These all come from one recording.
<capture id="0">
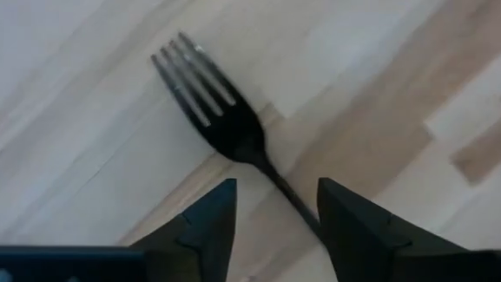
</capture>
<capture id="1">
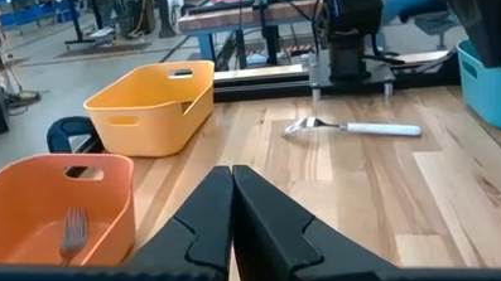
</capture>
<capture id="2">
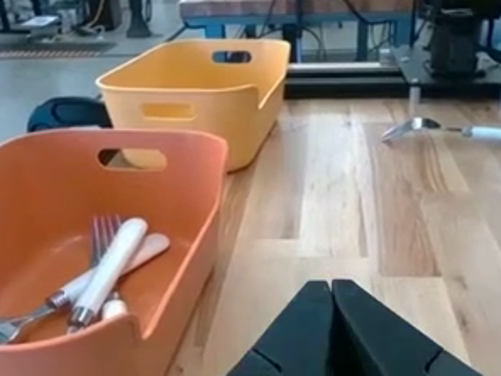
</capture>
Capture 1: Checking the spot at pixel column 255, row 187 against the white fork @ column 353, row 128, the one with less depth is the spot at pixel column 255, row 187.
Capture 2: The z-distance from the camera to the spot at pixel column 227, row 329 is 29.7cm.
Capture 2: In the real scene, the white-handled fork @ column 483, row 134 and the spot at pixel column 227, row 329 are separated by 34.8cm, point to point.
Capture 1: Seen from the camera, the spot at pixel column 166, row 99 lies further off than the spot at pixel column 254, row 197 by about 58.8cm.
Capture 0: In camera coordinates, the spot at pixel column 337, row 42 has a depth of 12.0cm.
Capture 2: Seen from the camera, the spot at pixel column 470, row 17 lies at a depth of 62.1cm.
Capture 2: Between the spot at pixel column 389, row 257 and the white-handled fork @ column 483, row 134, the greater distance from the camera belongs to the white-handled fork @ column 483, row 134.
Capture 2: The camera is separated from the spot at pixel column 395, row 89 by 66.0cm.
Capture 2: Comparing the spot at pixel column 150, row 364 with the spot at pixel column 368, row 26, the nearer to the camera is the spot at pixel column 150, row 364.
